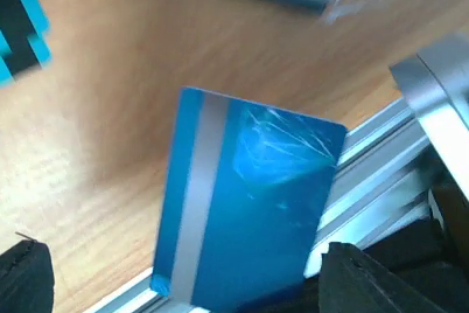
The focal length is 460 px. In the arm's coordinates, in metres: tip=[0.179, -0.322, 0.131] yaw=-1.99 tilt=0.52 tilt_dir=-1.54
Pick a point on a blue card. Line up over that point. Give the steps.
Blue card: at (252, 167)
Going straight down, the gripper lands at: (61, 121)
Offset right in the picture ≈ 0.042 m
Offset up in the picture ≈ 0.002 m
Picture right, in the arm's axes = (cos(yaw), sin(yaw)) = (cos(-1.99), sin(-1.99)) = (-0.407, -0.913)
Picture up, in the arm's axes = (-sin(yaw), cos(yaw)) = (0.913, -0.407)
Move = offset right * picture right + offset up * picture up = 0.042 * (-0.407, -0.913) + 0.002 * (0.913, -0.407) = (-0.015, -0.039) m
New position = tip + move = (0.179, -0.322) + (-0.015, -0.039) = (0.164, -0.361) m
Length of the move = sqrt((-0.015)^2 + (-0.039)^2) = 0.042 m
Lined up before the move (within 0.02 m)? 0.042 >= 0.02, so no
